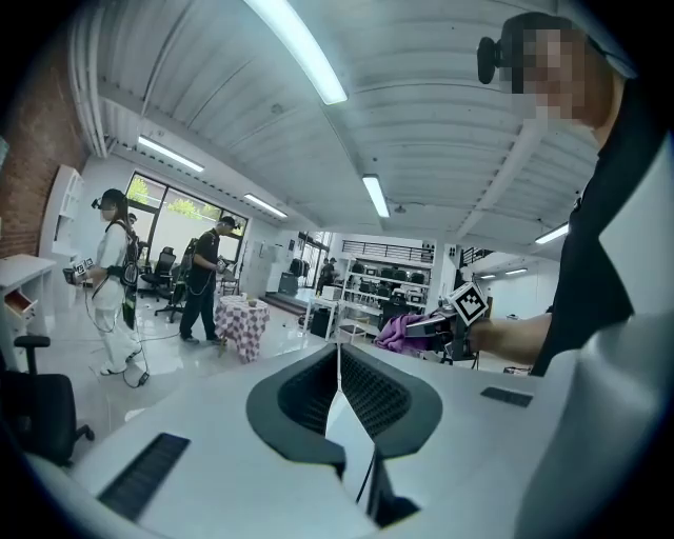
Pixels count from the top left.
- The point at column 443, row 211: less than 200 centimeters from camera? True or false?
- false
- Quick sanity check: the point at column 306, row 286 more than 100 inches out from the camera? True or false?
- true
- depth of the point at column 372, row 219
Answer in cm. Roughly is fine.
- approx. 424 centimeters
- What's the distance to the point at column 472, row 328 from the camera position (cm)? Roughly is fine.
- approx. 26 centimeters
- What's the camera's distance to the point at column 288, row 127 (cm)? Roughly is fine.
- approx. 161 centimeters
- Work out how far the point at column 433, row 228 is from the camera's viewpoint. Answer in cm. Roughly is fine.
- approx. 391 centimeters
